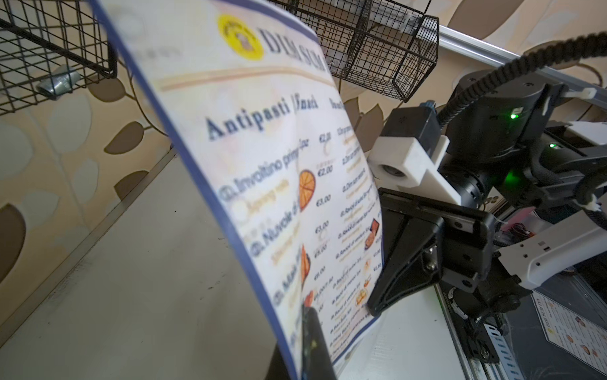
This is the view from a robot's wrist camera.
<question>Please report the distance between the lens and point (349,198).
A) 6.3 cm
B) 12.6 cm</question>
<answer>B</answer>
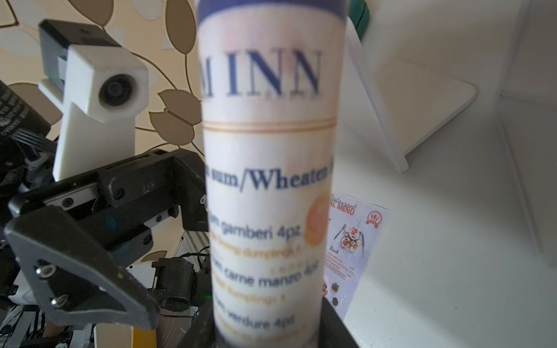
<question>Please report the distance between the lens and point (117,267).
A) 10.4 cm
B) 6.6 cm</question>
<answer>A</answer>
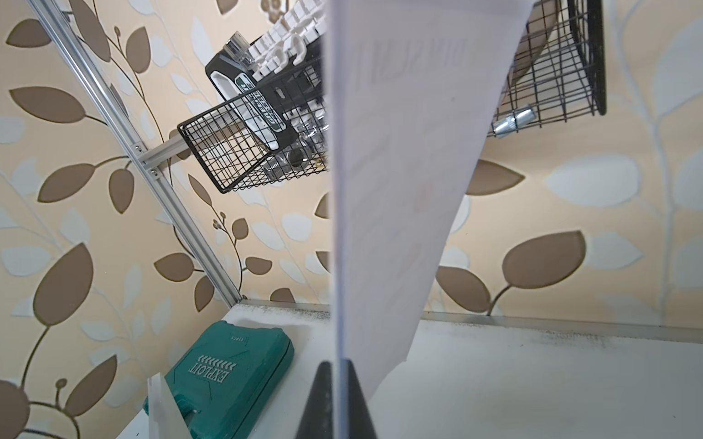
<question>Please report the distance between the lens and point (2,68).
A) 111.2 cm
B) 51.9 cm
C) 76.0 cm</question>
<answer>B</answer>
